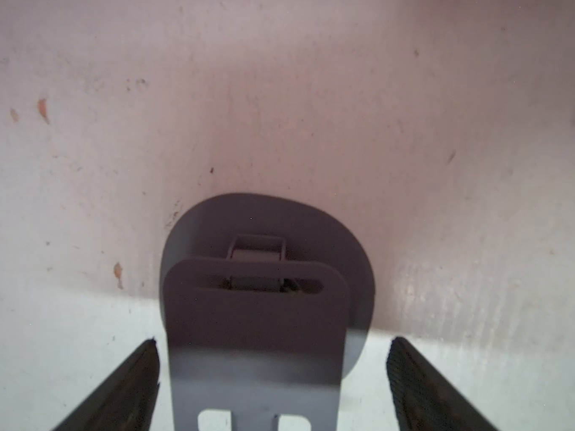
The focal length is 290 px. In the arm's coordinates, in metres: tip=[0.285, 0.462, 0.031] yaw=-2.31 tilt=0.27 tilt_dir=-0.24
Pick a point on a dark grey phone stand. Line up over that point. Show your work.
Dark grey phone stand: at (252, 363)
Spot straight below the gripper: (278, 355)
Gap right in the picture ≈ -0.006 m
Gap up in the picture ≈ 0.008 m (as if seen from straight overhead; perspective puts the point's pixel below the landing spot)
Picture right, in the arm's axes = (cos(yaw), sin(yaw)) = (cos(-2.31), sin(-2.31)) = (-0.674, -0.739)
Picture up, in the arm's axes = (-sin(yaw), cos(yaw)) = (0.739, -0.674)
Move = gap right * picture right + gap up * picture up = -0.006 * (-0.674, -0.739) + 0.008 * (0.739, -0.674) = (0.010, -0.001) m
Goal = tip + move = (0.285, 0.462) + (0.010, -0.001) = (0.295, 0.461) m
Distance to move = sqrt(0.010^2 + (-0.001)^2) = 0.010 m
Lined up to begin with (within 0.02 m)? 0.010 < 0.02, so yes
